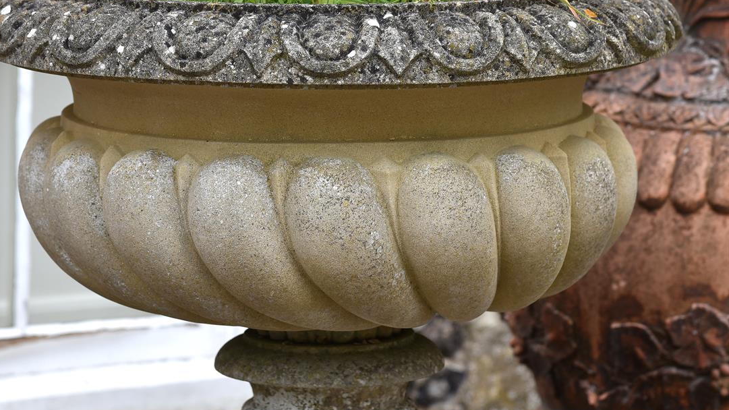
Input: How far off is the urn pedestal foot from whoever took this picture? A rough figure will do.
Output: 5 ft.
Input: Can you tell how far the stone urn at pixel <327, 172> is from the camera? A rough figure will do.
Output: 4 ft.
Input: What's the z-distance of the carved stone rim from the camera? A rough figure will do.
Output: 4 ft.
